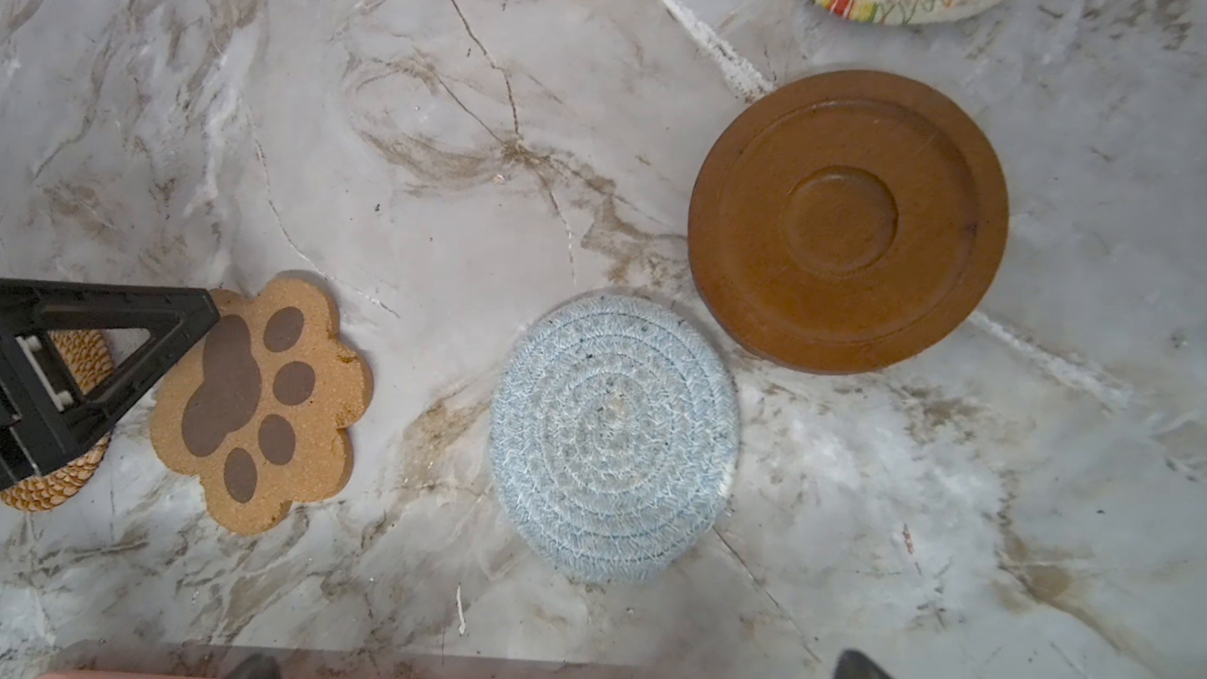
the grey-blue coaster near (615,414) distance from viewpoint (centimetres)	22.8
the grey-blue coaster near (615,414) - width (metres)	0.100
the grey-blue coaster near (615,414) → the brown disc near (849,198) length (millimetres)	118
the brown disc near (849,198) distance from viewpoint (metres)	0.214
